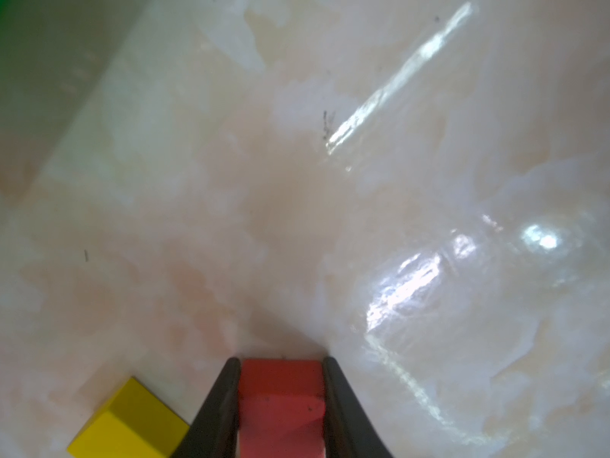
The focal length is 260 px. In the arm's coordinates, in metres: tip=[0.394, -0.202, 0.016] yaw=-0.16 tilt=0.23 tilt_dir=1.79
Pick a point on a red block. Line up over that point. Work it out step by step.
Red block: at (280, 412)
Going straight down, the gripper lands at: (281, 369)
Gap right in the image ≈ 0.001 m
Gap up in the image ≈ -0.005 m
Image right, in the arm's axes = (cos(yaw), sin(yaw)) = (cos(-0.16), sin(-0.16)) = (0.987, -0.159)
Image up, in the arm's axes = (-sin(yaw), cos(yaw)) = (0.159, 0.987)
Move = gap right * image right + gap up * image up = 0.001 * (0.987, -0.159) + (-0.005) * (0.159, 0.987) = (0.000, -0.005) m
New position = tip + move = (0.394, -0.202) + (0.000, -0.005) = (0.394, -0.207) m
Length of the move = sqrt(0.000^2 + (-0.005)^2) = 0.005 m
Lined up already (within 0.02 m)? 0.005 < 0.02, so yes
